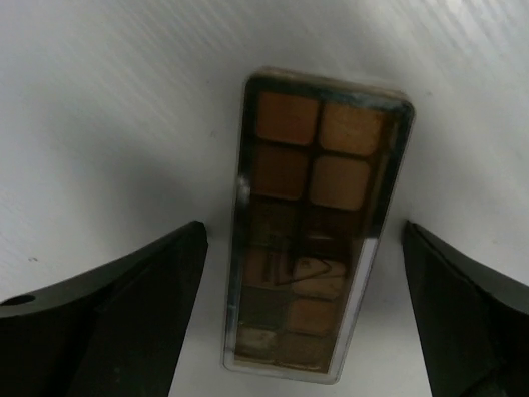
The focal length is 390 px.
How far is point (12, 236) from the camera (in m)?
0.154
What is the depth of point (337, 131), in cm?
12.6
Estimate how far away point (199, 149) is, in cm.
13.5
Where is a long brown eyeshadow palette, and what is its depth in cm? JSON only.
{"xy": [321, 141], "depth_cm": 12.8}
